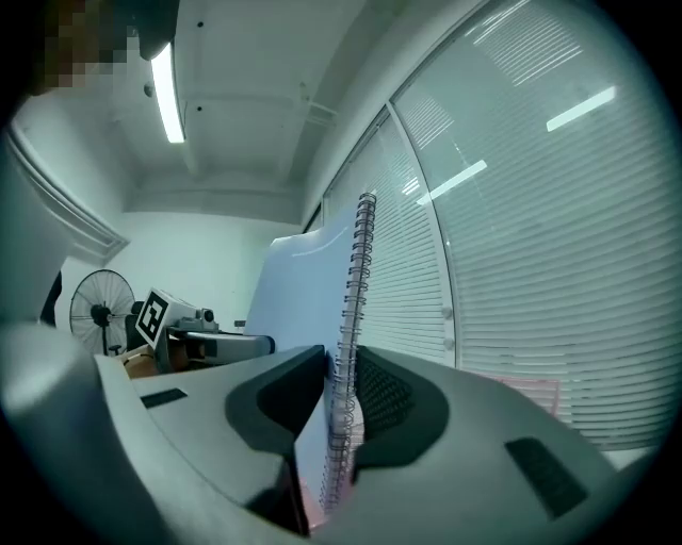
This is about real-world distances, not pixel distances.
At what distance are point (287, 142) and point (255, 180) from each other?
2.893ft

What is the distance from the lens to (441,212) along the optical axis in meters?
0.482

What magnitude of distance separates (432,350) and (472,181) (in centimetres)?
56.5

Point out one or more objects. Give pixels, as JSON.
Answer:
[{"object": "spiral binding", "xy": [358, 265]}]

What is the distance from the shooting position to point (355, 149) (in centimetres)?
100.4

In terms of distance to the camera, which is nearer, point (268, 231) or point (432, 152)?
point (432, 152)

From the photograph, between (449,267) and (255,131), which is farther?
(255,131)

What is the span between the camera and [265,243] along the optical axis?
202.2 centimetres

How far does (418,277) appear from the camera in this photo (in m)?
0.566

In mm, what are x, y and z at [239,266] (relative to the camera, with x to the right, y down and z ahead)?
(-1282, -28, 1816)

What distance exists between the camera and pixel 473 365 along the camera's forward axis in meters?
0.345

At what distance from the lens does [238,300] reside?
1720 millimetres

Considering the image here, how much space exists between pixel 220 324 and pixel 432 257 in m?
2.156

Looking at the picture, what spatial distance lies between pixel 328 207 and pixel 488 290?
1.382m

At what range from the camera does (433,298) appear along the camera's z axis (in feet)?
1.643

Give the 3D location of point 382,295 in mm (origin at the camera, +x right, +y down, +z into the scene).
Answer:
(190, 125, 740)

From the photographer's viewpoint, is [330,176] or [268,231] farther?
[268,231]

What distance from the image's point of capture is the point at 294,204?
7.778 ft
